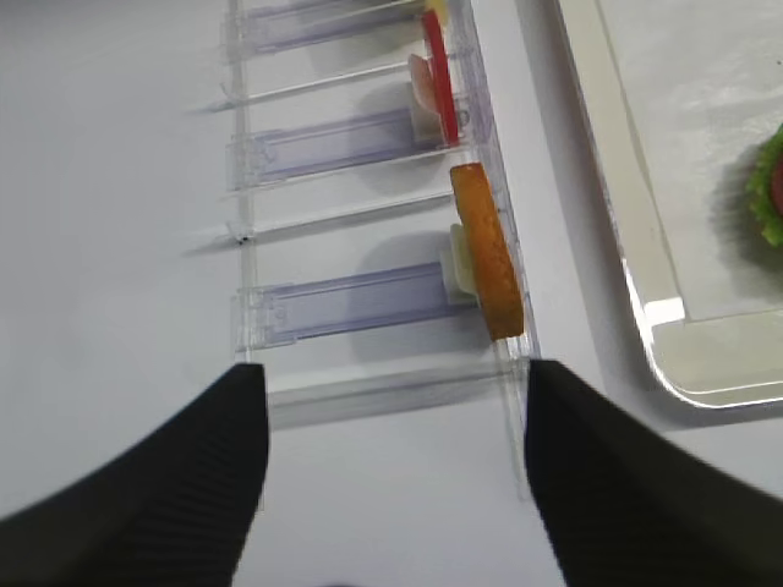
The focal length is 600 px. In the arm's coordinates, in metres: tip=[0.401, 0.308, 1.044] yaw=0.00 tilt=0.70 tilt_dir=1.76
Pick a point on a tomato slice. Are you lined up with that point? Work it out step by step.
Tomato slice: at (441, 86)
Where the gripper would land, going straight down: (457, 438)
Error right in the image ≈ 0.001 m
Error up in the image ≈ 0.195 m
Image right, in the arm's axes = (cos(yaw), sin(yaw)) = (cos(0.00), sin(0.00)) = (1.000, 0.000)
Image up, in the arm's axes = (-sin(yaw), cos(yaw)) = (0.000, 1.000)
Move = error right * image right + error up * image up = 0.001 * (1.000, 0.000) + 0.195 * (0.000, 1.000) = (0.001, 0.195) m
Goal = tip + move = (0.401, 0.308) + (0.001, 0.195) = (0.402, 0.503) m
Length of the move = sqrt(0.001^2 + 0.195^2) = 0.195 m
Lined up (within 0.02 m)? 0.195 >= 0.02, so no
